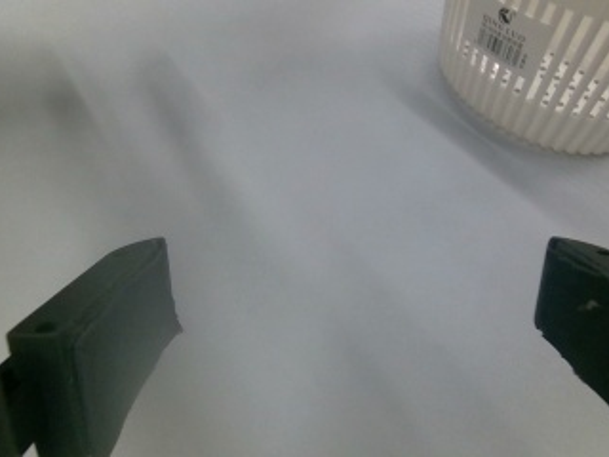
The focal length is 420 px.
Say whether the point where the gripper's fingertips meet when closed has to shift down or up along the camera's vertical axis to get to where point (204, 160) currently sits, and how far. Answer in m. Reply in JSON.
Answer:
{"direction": "up", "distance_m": 0.047}

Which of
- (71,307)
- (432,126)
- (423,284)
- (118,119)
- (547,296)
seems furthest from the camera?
(118,119)

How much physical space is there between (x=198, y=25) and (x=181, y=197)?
172 millimetres

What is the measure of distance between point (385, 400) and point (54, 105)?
0.945ft

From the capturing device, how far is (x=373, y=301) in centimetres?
19.7

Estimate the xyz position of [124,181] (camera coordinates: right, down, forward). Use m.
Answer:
(-0.107, -0.028, 0.249)

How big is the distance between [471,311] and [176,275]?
146 millimetres

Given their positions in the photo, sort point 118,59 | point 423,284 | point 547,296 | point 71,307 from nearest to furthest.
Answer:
point 71,307 → point 547,296 → point 423,284 → point 118,59

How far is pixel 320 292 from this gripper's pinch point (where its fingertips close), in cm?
9.4

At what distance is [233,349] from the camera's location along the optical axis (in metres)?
0.190

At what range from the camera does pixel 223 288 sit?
207mm

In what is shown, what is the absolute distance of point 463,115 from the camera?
0.842 feet

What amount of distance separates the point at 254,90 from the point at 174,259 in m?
0.134

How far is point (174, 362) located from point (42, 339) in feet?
0.456

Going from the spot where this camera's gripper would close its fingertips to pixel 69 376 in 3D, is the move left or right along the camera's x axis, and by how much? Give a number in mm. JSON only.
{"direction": "left", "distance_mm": 46}

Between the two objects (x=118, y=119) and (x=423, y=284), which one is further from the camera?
(x=118, y=119)

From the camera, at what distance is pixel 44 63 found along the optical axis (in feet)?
1.051

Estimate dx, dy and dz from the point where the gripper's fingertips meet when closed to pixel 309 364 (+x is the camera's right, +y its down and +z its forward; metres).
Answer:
(-0.010, 0.054, 0.072)

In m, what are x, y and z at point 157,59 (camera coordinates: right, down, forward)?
(-0.110, -0.126, 0.312)

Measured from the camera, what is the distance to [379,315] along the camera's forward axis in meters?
0.193

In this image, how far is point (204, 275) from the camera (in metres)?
0.212

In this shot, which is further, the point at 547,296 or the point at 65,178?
the point at 65,178

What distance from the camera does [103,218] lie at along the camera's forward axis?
236mm

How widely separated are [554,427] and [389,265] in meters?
0.096

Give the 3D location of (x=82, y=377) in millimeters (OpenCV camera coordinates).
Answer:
(-33, 22, 62)

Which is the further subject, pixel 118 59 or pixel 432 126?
pixel 118 59

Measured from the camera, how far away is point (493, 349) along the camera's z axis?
7.11 inches
